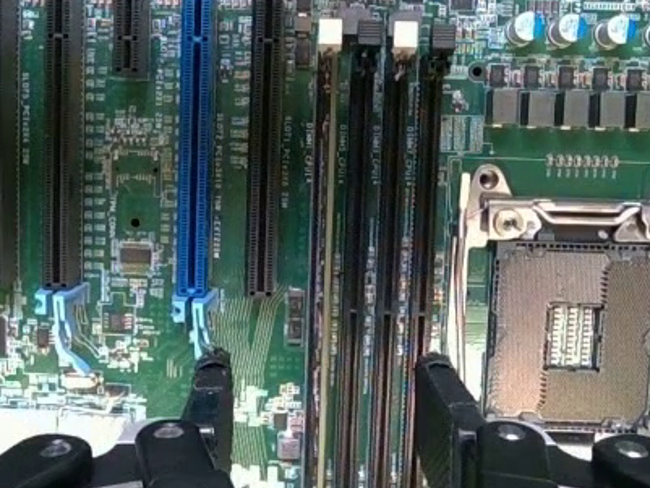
1. Which side of the empty processor socket, right or left from the camera's view, is nearer to the ram for a hand to reach in?
left
2. With only rightward moves allowed in the camera's view, which of the empty processor socket or the ram should be moved to close the gap between them?
the ram
